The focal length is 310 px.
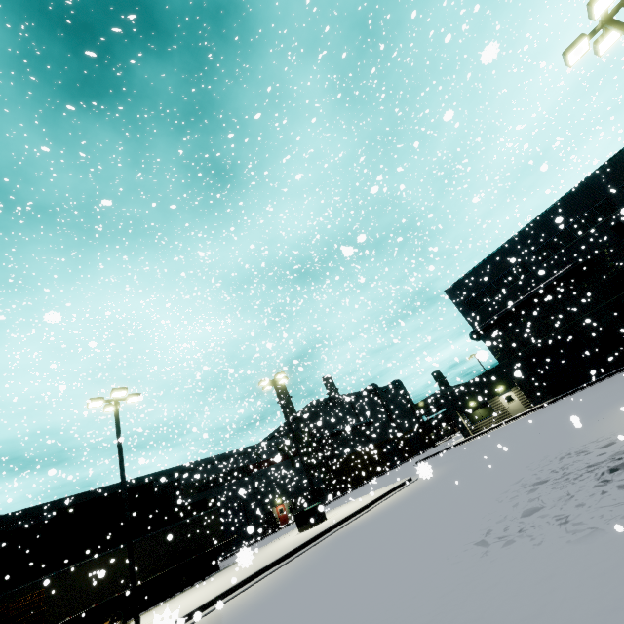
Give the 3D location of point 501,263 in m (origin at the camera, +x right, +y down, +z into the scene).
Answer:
(20.34, -5.18, 33.47)

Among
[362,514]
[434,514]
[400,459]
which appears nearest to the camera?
[434,514]

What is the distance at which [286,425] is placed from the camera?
62.9 meters

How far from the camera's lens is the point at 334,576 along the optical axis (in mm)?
7312

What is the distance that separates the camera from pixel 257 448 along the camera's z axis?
45.9 meters

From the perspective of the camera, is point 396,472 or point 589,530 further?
point 396,472

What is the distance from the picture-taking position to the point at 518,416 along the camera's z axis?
29516mm

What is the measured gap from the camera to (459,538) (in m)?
5.79

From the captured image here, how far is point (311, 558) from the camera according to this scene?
432 inches

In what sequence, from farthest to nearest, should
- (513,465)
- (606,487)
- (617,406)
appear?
(617,406) > (513,465) > (606,487)

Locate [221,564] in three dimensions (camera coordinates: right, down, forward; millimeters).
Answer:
(-8722, 24373, 30172)

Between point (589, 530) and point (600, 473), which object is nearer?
point (589, 530)

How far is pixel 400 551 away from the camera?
6797mm

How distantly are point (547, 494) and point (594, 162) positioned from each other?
46.0 feet

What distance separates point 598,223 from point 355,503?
3175 centimetres

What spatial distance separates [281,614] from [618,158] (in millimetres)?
39776

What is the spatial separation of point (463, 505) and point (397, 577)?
11.8 feet

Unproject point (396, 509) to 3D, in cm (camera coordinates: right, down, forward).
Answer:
(337, 789, 1246)

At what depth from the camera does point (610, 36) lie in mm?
10375

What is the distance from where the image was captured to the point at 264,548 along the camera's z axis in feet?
67.6

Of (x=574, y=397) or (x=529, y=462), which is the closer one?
(x=529, y=462)

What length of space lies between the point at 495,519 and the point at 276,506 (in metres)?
43.8

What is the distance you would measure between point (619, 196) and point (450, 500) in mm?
32622
